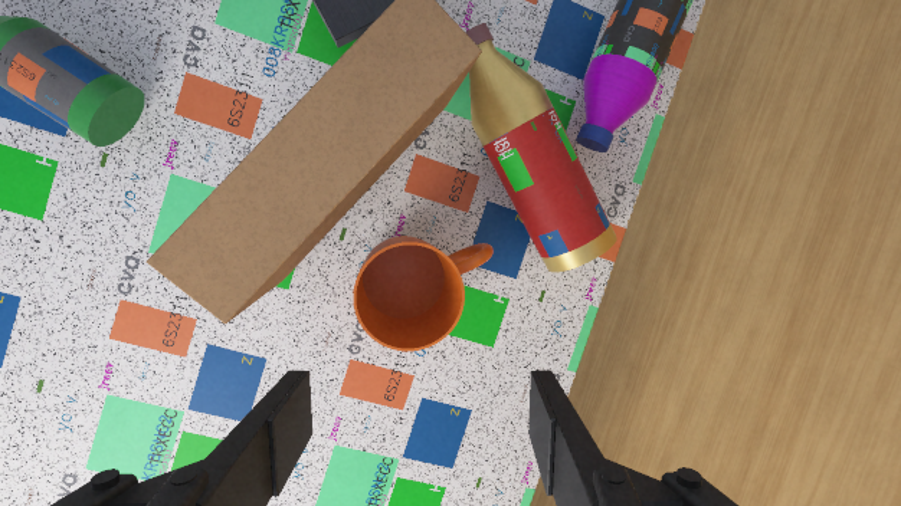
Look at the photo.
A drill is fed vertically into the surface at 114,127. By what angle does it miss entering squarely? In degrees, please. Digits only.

90

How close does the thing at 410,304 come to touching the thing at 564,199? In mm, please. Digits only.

40

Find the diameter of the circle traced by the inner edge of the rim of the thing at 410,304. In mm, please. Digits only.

77

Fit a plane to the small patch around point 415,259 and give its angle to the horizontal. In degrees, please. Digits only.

0

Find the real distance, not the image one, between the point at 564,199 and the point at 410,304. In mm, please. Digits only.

168

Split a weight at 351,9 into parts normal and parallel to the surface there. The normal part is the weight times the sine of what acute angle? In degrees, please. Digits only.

90

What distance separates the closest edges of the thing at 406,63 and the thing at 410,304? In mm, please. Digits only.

37

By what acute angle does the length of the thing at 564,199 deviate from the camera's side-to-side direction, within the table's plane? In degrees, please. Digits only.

61

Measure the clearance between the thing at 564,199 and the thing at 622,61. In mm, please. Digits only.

12

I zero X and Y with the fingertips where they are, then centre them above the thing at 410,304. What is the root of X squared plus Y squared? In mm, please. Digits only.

9

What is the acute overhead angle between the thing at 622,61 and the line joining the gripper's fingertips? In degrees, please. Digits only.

67

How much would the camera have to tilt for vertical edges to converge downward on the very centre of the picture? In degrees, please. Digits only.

10

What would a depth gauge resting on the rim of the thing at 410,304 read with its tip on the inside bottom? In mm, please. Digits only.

89

